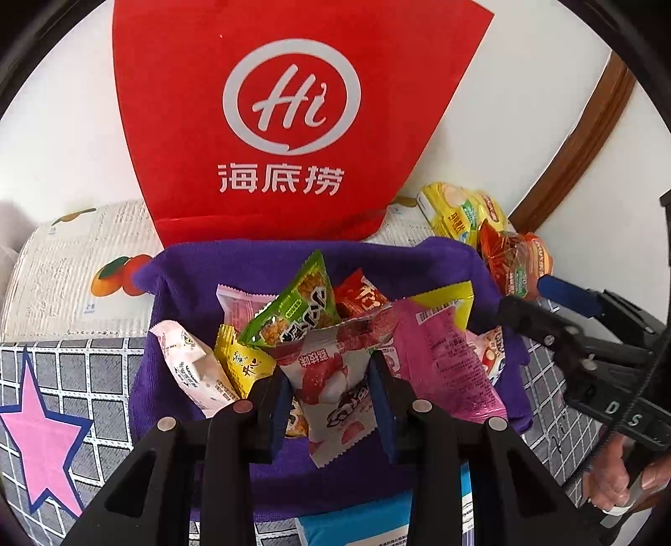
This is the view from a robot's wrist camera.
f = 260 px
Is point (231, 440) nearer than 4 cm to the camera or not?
No
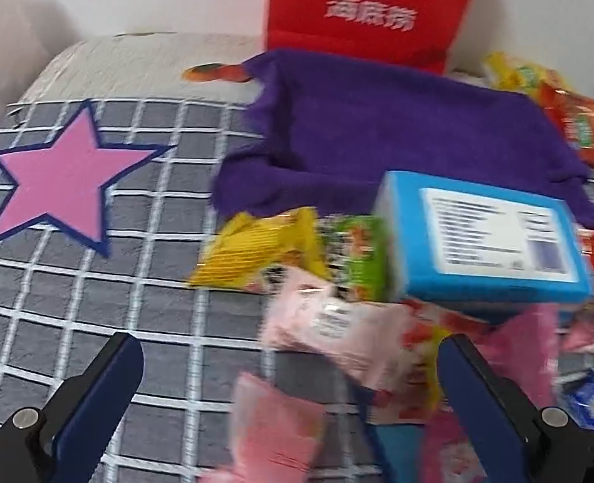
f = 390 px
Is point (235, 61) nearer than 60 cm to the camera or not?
Yes
